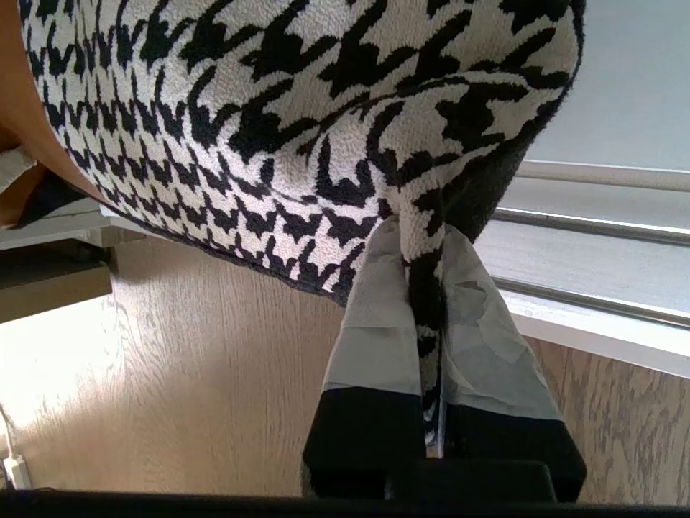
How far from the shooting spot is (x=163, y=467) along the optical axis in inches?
30.10

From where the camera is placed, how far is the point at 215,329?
0.589 metres

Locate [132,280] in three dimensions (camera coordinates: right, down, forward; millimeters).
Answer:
(-305, 32, 688)

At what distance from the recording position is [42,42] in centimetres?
23.0

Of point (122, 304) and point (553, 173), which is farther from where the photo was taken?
point (122, 304)

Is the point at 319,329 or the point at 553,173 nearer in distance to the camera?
the point at 553,173

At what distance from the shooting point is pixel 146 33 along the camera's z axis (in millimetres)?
170

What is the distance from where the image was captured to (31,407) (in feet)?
3.631

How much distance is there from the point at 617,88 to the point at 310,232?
0.534 ft

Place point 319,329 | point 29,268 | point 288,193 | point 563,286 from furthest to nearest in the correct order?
point 29,268, point 319,329, point 563,286, point 288,193

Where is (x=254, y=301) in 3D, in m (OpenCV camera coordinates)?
(-0.102, 0.048, 0.532)

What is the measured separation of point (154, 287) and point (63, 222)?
14.4 cm

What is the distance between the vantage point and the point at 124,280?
2.292ft

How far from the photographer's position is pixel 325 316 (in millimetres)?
472

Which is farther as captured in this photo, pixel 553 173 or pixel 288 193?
pixel 553 173

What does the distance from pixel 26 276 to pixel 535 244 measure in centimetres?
64.6

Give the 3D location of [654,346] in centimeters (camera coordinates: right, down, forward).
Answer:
(16.3, 4.6, 23.3)

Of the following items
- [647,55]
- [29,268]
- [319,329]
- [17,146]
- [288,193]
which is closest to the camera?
[288,193]

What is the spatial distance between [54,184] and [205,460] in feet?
1.543

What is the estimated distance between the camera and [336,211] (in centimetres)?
14.7

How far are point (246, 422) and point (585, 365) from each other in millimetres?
425

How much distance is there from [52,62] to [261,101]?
149 millimetres

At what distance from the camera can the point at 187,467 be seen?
718 mm
